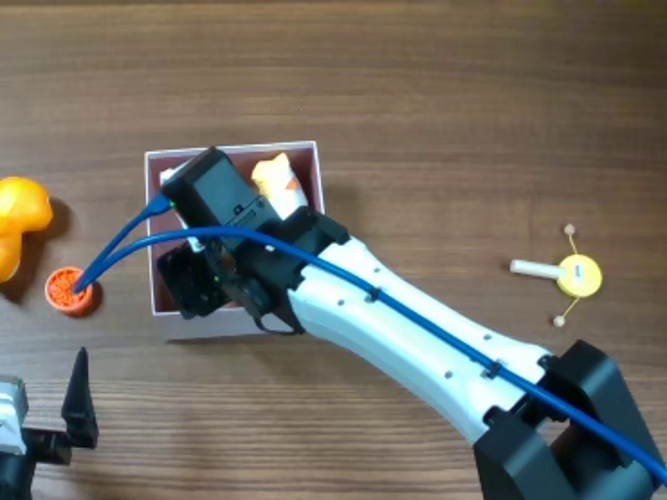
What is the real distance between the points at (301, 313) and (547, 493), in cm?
20.5
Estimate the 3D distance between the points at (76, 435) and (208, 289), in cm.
17.6
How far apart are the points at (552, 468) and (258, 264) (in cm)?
24.1
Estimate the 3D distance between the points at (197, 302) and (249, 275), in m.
0.166
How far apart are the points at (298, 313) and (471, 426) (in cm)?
15.9
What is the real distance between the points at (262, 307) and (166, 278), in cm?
19.3
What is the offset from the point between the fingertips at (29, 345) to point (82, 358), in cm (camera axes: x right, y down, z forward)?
5.1, 1.1, -1.5
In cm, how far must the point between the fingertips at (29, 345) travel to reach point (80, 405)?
9.2
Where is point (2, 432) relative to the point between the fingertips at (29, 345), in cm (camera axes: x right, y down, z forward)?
-0.7, 7.1, -5.9
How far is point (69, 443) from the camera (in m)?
0.739
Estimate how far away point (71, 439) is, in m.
0.729
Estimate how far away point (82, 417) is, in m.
0.691
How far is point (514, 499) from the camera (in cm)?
45.2
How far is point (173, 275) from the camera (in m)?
0.767
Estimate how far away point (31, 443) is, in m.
0.683
